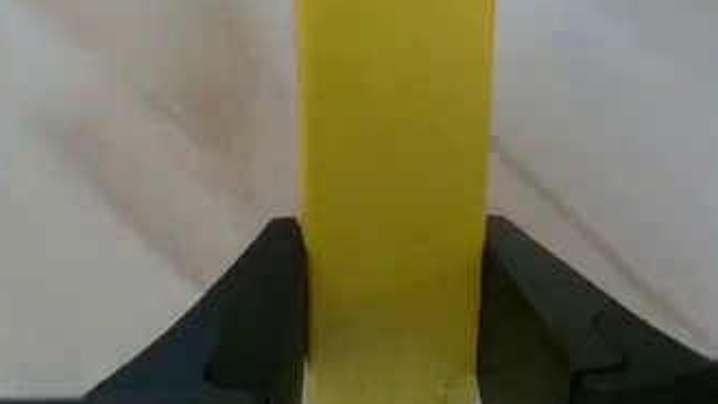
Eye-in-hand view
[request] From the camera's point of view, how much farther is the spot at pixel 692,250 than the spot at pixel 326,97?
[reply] From the viewpoint, the spot at pixel 692,250 is farther than the spot at pixel 326,97 by approximately 6.3 cm.
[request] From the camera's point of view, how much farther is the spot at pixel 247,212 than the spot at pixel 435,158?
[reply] From the viewpoint, the spot at pixel 247,212 is farther than the spot at pixel 435,158 by approximately 7.1 cm.
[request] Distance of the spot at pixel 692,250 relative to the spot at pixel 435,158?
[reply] As the crow flies, the spot at pixel 435,158 to the spot at pixel 692,250 is 8.6 cm.
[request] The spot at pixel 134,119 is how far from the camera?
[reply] Seen from the camera, the spot at pixel 134,119 lies at a depth of 16.4 cm.
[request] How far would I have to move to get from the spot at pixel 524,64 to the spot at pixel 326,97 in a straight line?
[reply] Measured point to point, the spot at pixel 524,64 and the spot at pixel 326,97 are 7.7 cm apart.
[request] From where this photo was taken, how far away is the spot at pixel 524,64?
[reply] The spot at pixel 524,64 has a depth from the camera of 15.2 cm.
